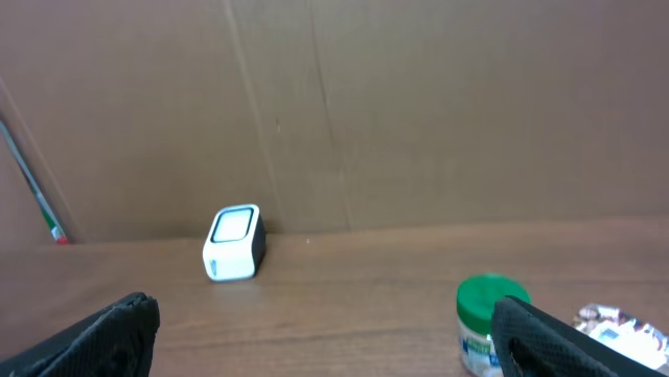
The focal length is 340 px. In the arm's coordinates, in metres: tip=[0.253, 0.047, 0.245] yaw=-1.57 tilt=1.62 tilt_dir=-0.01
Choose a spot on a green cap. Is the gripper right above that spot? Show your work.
Green cap: at (484, 288)
Where the gripper would land: below the picture
Gap right in the picture ~ 0.120 m
Gap up in the picture ~ 0.199 m
Picture right, in the arm's axes = (cos(yaw), sin(yaw)) = (cos(-1.57), sin(-1.57)) = (0.001, -1.000)
Picture up, in the arm's axes = (-sin(yaw), cos(yaw)) = (1.000, 0.001)
Move = gap right * picture right + gap up * picture up = 0.120 * (0.001, -1.000) + 0.199 * (1.000, 0.001) = (0.199, -0.120) m
Target = tip + move = (0.253, 0.047) + (0.199, -0.120) = (0.452, -0.073) m
Distance to move = sqrt(0.199**2 + (-0.120)**2) = 0.232 m
Lined up (within 0.02 m)? 0.232 >= 0.02, so no
